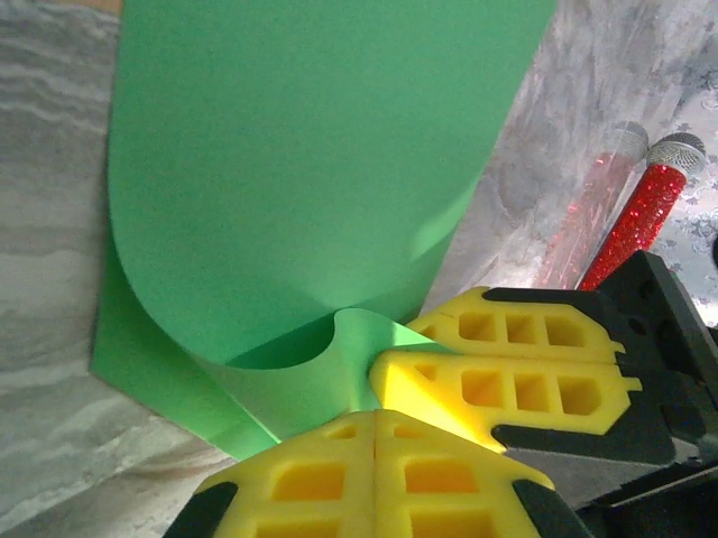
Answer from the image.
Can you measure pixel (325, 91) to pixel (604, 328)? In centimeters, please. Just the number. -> 10.0
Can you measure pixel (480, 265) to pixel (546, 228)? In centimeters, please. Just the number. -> 8.7
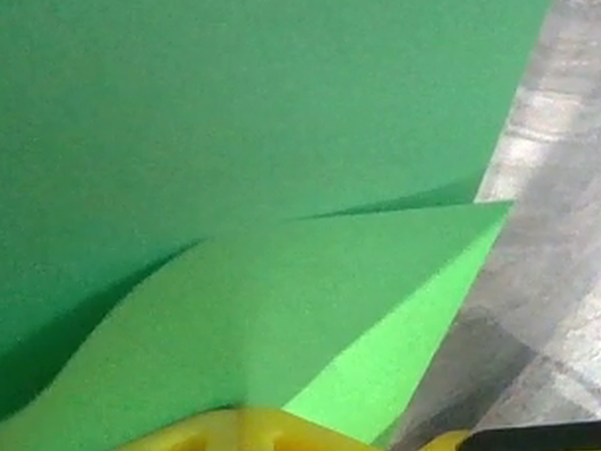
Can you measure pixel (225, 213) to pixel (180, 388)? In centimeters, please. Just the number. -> 2.0
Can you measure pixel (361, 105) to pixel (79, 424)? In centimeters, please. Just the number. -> 4.6
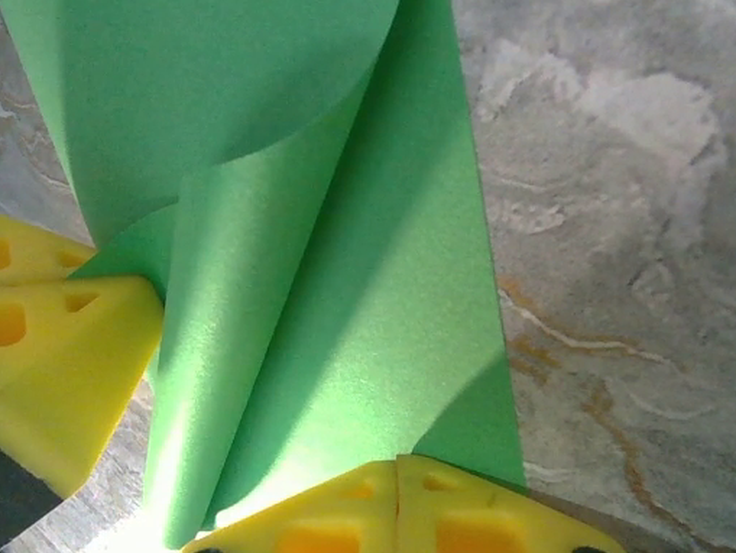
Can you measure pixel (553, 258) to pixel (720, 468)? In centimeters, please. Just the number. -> 3.0
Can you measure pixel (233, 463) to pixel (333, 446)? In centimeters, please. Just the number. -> 3.2
